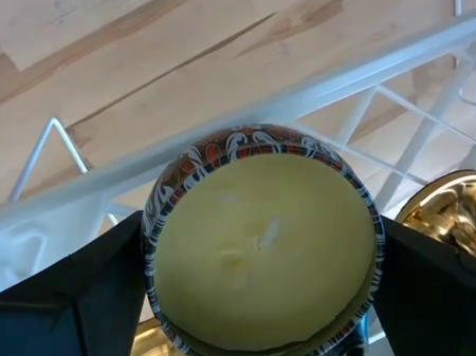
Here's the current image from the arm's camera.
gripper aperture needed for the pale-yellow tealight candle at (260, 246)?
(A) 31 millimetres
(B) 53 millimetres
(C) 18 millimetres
B
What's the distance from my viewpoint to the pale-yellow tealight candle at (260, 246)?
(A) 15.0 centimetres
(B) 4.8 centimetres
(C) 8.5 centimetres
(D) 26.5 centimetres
C
